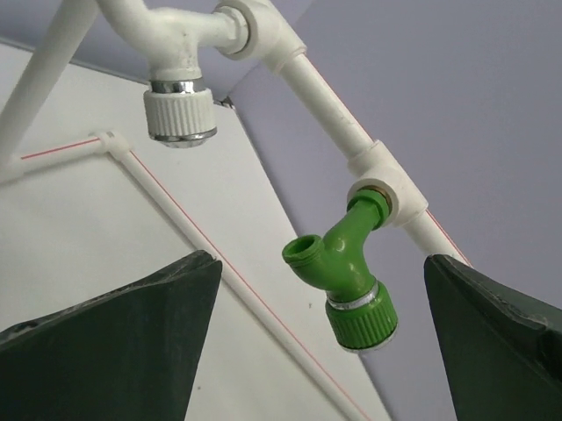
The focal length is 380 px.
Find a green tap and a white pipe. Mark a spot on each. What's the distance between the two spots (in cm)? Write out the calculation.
Green tap: at (326, 260), depth: about 18.6 cm
White pipe: at (73, 21), depth: about 31.8 cm
Gap across the image: about 28.4 cm
Depth gap = 31.8 - 18.6 = 13.2 cm
Straight-line distance = sqrt(gap across the image^2 + depth gap^2) = sqrt(28.4^2 + 13.2^2) = 31.3 cm
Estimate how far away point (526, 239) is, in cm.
60.6
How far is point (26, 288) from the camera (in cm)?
41.1
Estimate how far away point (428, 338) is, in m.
0.693
